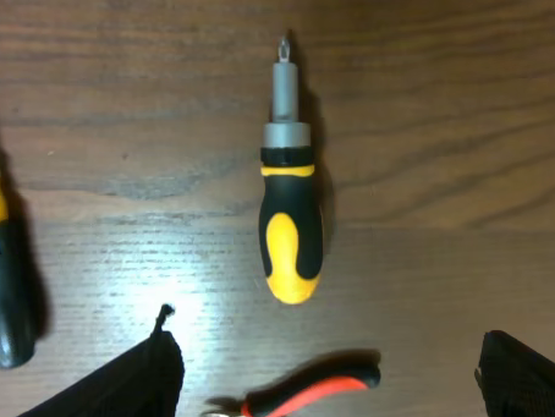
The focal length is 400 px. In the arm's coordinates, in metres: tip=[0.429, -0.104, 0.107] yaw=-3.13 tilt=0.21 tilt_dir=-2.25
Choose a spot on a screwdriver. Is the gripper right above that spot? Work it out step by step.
Screwdriver: at (289, 220)
Where the gripper would land: (302, 244)
Error right in the image ~ -0.006 m
Error up in the image ~ 0.011 m
Image right, in the arm's axes = (cos(yaw), sin(yaw)) = (cos(-3.13), sin(-3.13)) = (-1.000, -0.012)
Image up, in the arm's axes = (-sin(yaw), cos(yaw)) = (0.012, -1.000)
Move = error right * image right + error up * image up = -0.006 * (-1.000, -0.012) + 0.011 * (0.012, -1.000) = (0.006, -0.011) m
New position = tip + move = (0.429, -0.104) + (0.006, -0.011) = (0.435, -0.115) m
Length of the move = sqrt(0.006**2 + (-0.011)**2) = 0.013 m
Lined up (within 0.02 m)? 0.013 < 0.02, so yes
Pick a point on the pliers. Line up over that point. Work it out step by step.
Pliers: at (329, 379)
Where the gripper would land: (302, 244)
Error right in the image ~ 0.015 m
Error up in the image ~ -0.090 m
Image right, in the arm's axes = (cos(yaw), sin(yaw)) = (cos(-3.13), sin(-3.13)) = (-1.000, -0.012)
Image up, in the arm's axes = (-sin(yaw), cos(yaw)) = (0.012, -1.000)
Move = error right * image right + error up * image up = 0.015 * (-1.000, -0.012) + (-0.090) * (0.012, -1.000) = (-0.016, 0.090) m
New position = tip + move = (0.429, -0.104) + (-0.016, 0.090) = (0.413, -0.014) m
Length of the move = sqrt((-0.016)**2 + 0.090**2) = 0.091 m
Already lined up (within 0.02 m)? 0.091 >= 0.02, so no
